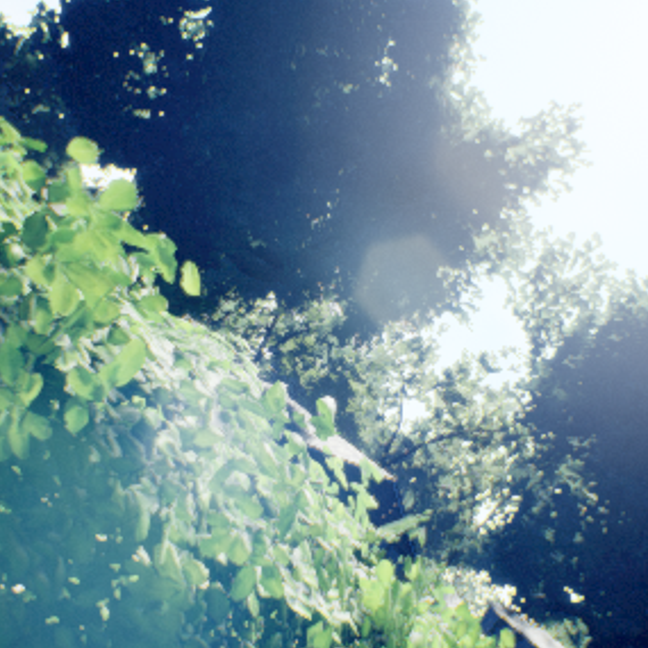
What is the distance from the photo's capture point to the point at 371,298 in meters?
43.2

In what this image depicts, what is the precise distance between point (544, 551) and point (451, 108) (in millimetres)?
41279

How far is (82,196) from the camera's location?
4.14 ft

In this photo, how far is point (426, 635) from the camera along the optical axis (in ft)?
7.25

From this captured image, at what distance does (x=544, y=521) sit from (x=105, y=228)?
69338mm

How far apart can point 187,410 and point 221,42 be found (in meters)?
41.7

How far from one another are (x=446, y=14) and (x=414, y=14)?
1868 millimetres

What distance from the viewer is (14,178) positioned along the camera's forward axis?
1292 mm

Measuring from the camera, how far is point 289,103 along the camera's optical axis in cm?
3675

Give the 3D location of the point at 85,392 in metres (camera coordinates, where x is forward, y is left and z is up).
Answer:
(1.18, 0.39, -0.11)

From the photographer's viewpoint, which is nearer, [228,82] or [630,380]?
[630,380]

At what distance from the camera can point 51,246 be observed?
120 cm

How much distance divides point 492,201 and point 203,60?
18.5 meters

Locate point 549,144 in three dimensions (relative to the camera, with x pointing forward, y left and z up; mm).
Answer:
(37133, -11358, 8994)

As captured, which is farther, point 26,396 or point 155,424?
point 155,424

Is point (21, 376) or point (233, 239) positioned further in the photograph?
point (233, 239)

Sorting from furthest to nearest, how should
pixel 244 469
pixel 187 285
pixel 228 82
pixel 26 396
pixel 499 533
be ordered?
pixel 499 533 → pixel 228 82 → pixel 244 469 → pixel 187 285 → pixel 26 396

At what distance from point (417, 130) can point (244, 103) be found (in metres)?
9.20

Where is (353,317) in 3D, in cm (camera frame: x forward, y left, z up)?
(4162, -170, 33)

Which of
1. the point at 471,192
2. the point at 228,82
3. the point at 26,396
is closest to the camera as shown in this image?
the point at 26,396

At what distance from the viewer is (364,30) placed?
35.6 meters

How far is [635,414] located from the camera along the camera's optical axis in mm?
23709

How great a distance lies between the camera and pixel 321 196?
36.9 m
